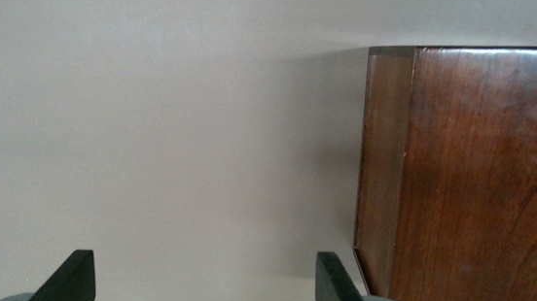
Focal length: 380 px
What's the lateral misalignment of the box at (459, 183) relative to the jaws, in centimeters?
Right by 25.5 centimeters
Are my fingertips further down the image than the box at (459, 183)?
Yes
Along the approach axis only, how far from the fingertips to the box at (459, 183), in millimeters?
~232 millimeters
